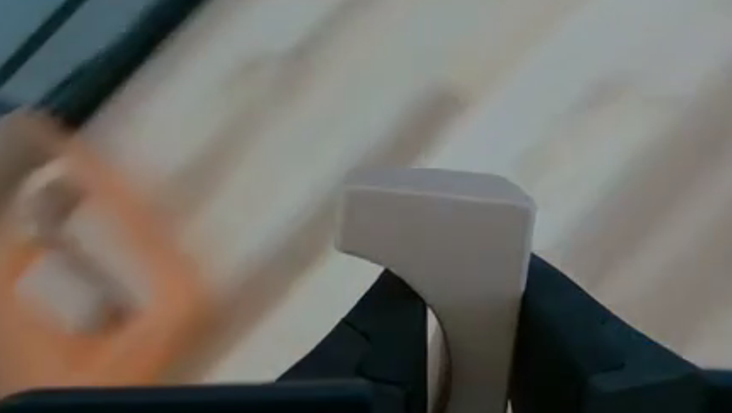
- Please tell me whether the spot at pixel (x=67, y=357) or the spot at pixel (x=464, y=279) is farther from the camera.
= spot at pixel (x=67, y=357)
- The spot at pixel (x=379, y=220) — depth in mm? Number only.
= 91
- Taking depth into account, what's the distance between the spot at pixel (x=219, y=175) and the spot at pixel (x=119, y=194) in mm? Number only.
= 75
- how far away is the spot at pixel (x=119, y=194) from the camera in this shot
In mm, please. Number only.
= 400
